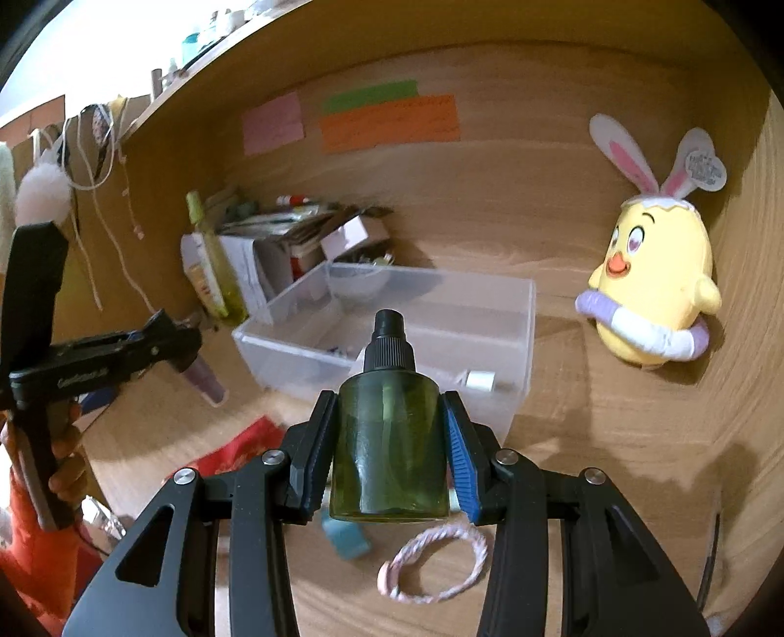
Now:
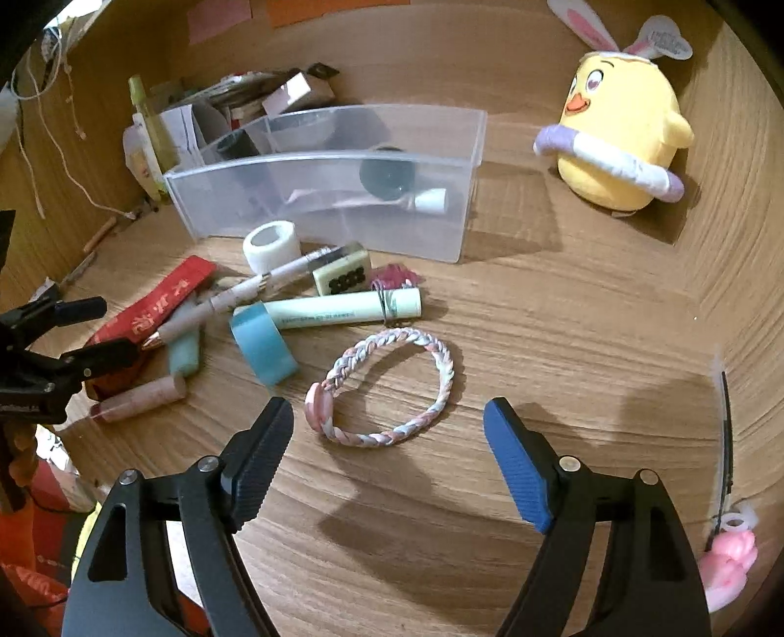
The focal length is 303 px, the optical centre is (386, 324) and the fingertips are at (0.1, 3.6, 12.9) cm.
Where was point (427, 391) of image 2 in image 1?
[465, 566]
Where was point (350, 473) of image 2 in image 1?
[406, 617]
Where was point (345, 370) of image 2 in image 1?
[407, 555]
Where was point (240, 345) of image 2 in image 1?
[327, 533]
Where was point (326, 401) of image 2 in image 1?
[394, 575]
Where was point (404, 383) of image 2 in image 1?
[449, 561]
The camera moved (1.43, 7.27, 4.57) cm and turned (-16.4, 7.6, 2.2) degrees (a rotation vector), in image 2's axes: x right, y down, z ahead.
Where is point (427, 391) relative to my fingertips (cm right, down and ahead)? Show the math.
Match in image 1: (465, 566)
Lens distortion: too large to triangulate
Depth: about 13.7 cm
Right of the camera = (x - centre x) * depth / focal length = (427 - 386) * 13.7 / 303 = 1.9 cm
Down from the camera = (y - centre y) * depth / focal length = (391 - 324) * 13.7 / 303 = 3.0 cm
Offset = (right, down, depth) - fingertips = (1.9, 3.0, 13.7) - (0.1, 3.6, 12.9) = (1.8, -0.6, 0.8) cm
Between the fingers? maybe
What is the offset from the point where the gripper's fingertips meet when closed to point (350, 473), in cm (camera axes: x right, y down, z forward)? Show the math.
Match in image 1: (406, 617)
Lens distortion: too large to triangulate
Depth: about 11.4 cm
Right of the camera: about -1.5 cm
Down from the camera: about 6.2 cm
Offset = (right, down, depth) - fingertips = (-1.5, 6.2, 11.4) - (0.1, 3.6, 12.9) = (-1.6, 2.6, -1.5) cm
Between the fingers? no
